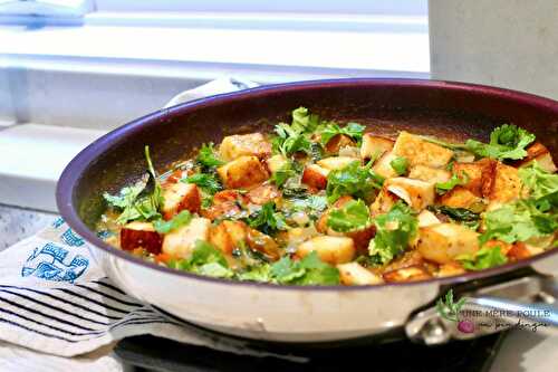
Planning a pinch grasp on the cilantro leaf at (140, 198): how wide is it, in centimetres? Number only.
2.9
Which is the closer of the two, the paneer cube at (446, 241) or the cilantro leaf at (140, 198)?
paneer cube
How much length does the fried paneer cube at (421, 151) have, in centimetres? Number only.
2.8
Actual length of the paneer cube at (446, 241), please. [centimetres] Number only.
2.6
